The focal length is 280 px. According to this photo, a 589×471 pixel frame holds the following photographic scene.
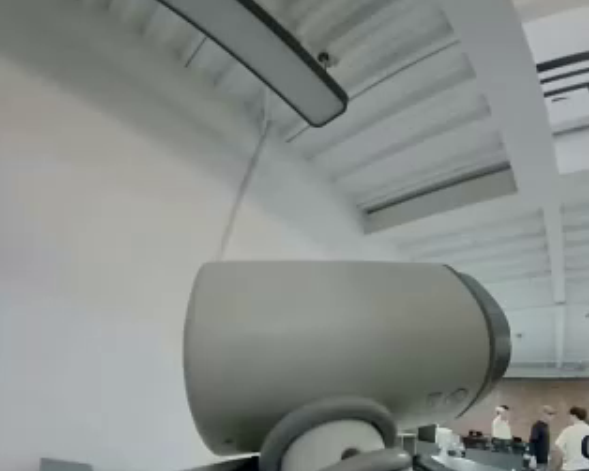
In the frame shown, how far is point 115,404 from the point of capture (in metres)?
0.85

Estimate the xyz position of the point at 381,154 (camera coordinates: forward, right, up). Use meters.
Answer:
(1.794, 0.534, 0.529)

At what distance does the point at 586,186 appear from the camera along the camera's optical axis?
112.4 cm

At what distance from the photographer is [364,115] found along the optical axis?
5.237 feet

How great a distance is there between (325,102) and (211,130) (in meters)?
0.65

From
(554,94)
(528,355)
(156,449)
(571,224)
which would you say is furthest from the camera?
(528,355)

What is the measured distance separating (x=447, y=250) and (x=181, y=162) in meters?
2.25

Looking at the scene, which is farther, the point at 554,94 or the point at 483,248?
the point at 483,248

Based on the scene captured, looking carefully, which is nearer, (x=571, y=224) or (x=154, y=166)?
(x=154, y=166)

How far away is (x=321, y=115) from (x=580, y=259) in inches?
102.24

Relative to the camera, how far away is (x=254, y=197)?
62.21 inches

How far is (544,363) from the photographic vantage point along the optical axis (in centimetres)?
407.9

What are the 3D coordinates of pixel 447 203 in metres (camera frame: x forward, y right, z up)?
(1.748, 0.986, 0.252)

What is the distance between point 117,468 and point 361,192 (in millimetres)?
2140

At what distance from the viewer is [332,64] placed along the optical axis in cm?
137.2

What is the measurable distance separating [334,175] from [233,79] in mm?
897

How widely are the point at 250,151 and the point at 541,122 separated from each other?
1.44 metres

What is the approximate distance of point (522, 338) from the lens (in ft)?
12.29

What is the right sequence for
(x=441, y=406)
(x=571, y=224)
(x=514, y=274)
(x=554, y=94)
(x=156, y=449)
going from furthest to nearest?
(x=514, y=274), (x=571, y=224), (x=554, y=94), (x=156, y=449), (x=441, y=406)

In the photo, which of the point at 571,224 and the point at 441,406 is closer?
the point at 441,406

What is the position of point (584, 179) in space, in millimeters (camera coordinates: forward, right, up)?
(1094, 1478, 420)

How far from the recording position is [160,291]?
111.6 cm

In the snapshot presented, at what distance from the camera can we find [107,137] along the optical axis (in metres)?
1.15
